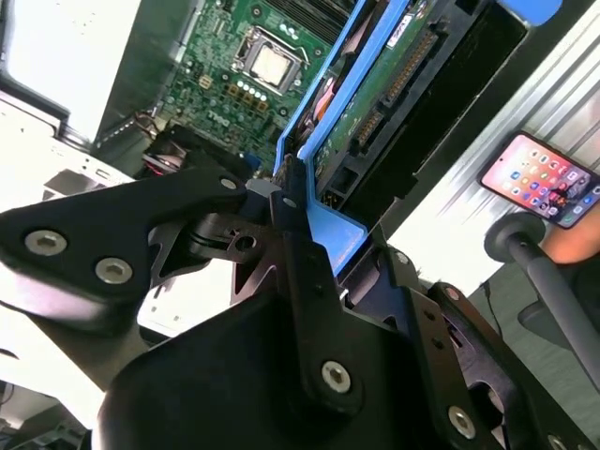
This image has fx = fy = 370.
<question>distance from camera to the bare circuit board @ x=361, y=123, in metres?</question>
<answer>0.125 m.</answer>
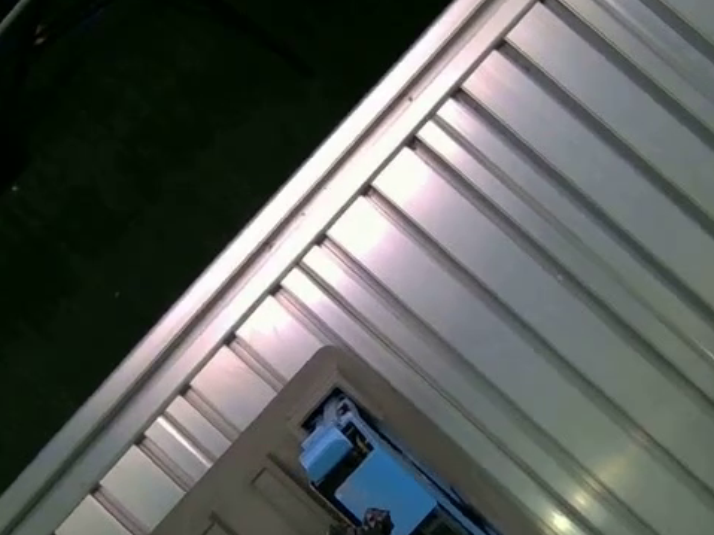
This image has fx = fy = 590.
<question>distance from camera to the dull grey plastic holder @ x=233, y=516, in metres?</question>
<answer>0.321 m.</answer>
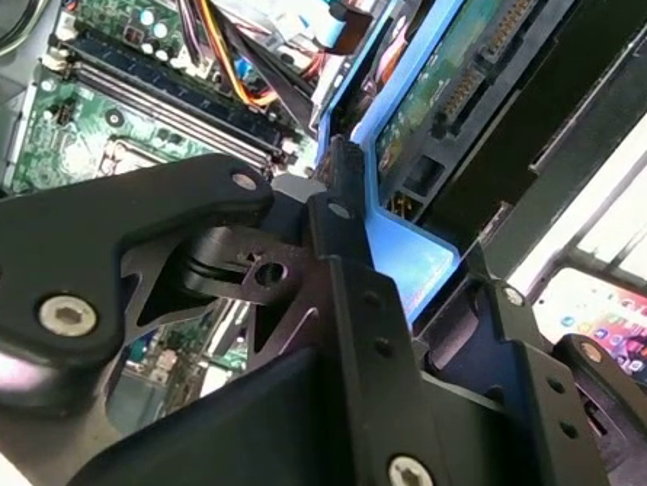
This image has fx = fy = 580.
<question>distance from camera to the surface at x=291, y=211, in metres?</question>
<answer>0.118 m.</answer>
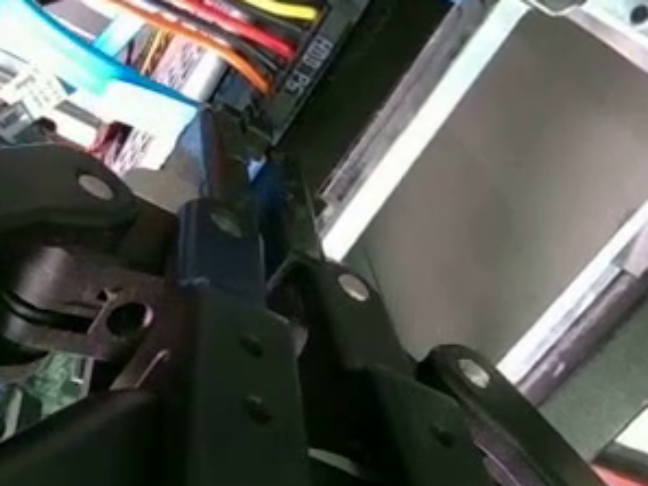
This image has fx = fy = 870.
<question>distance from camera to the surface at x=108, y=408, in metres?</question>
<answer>0.084 m.</answer>
